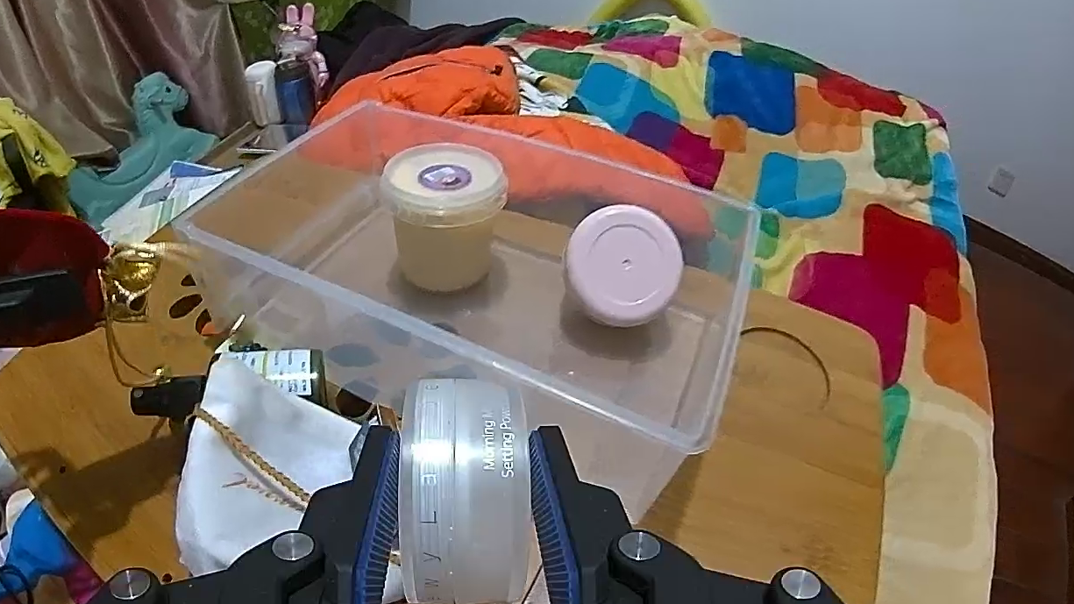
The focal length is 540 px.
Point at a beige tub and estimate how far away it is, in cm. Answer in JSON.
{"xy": [444, 229], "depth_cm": 27.2}
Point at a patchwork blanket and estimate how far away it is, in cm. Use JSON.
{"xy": [819, 150], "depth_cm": 60.0}
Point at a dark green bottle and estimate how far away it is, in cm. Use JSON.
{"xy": [284, 362], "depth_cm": 22.4}
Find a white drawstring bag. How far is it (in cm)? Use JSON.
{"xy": [253, 480], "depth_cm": 16.3}
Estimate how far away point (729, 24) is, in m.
1.335
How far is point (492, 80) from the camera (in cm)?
50.8
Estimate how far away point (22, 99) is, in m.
1.194
